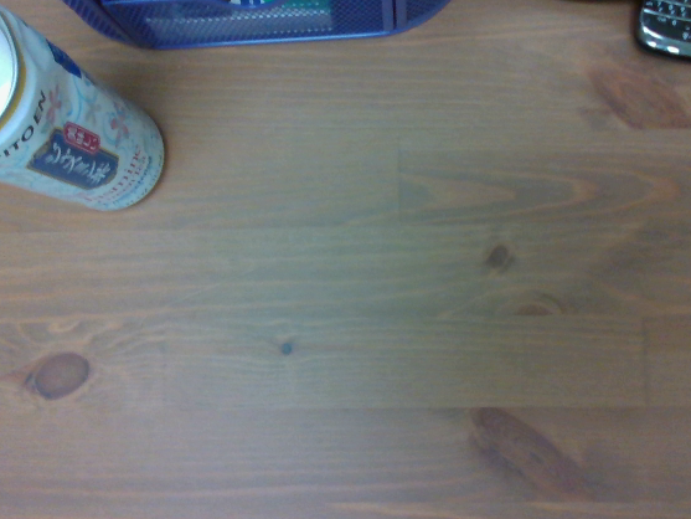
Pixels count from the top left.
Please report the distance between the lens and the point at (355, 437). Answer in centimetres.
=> Looks like 36.5 cm.
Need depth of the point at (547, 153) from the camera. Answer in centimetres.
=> It's about 36.9 cm away.
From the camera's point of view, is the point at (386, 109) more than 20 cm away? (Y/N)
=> Y
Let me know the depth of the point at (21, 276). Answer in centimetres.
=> Its depth is about 38.3 cm.
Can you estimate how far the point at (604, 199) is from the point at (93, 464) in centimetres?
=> Estimated: 28.0 cm.
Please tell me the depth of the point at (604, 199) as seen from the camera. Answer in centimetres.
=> The point at (604, 199) sits about 36.5 cm away.
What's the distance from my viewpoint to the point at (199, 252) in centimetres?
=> That's 37.8 cm.
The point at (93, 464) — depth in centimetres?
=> I'd estimate 37.3 cm.
